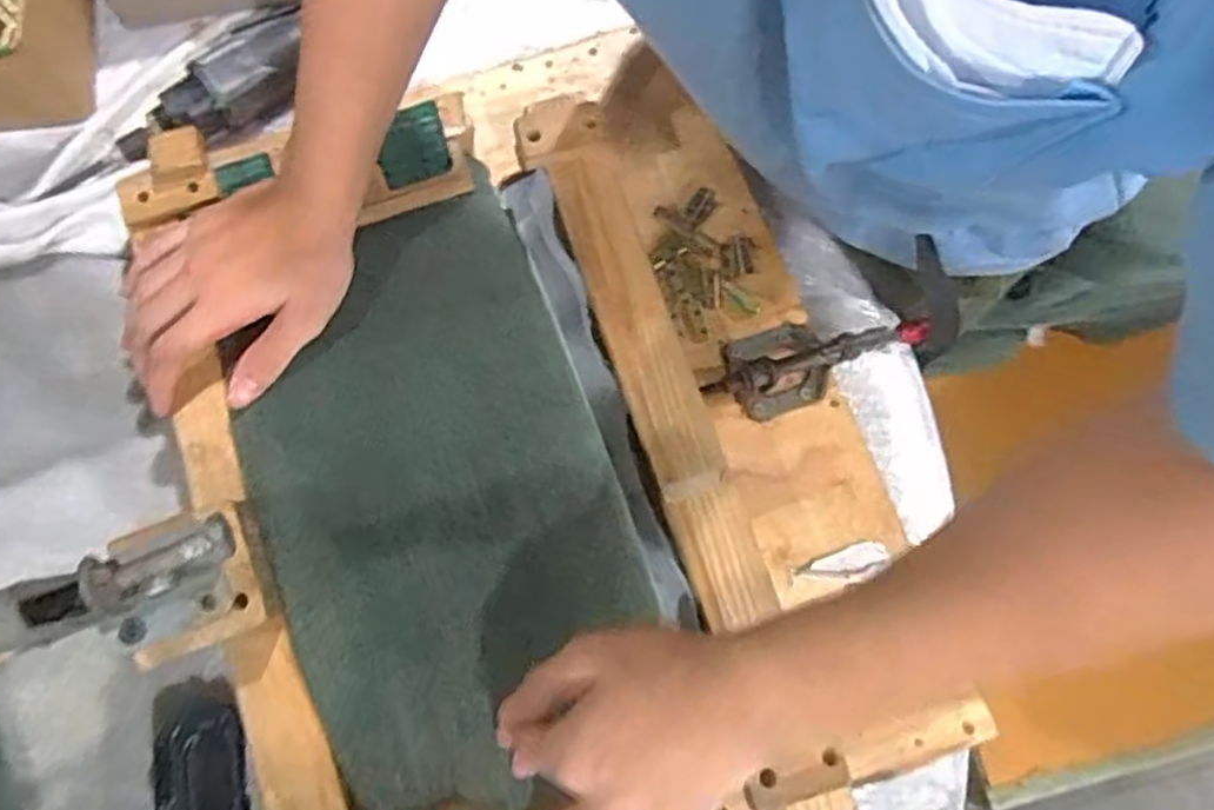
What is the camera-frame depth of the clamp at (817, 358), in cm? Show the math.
Edge pixels: (704, 395), (926, 326)
Actual size across the line of sight ~ 15.7 cm
Size in pixels = sqrt((926 - 704)**2 + (395 - 326)**2) = 232 px
Focal length ~ 860 px
Depth = focal length * actual size / size in pixels = 860 * 15.7 / 232 = 58.2 cm
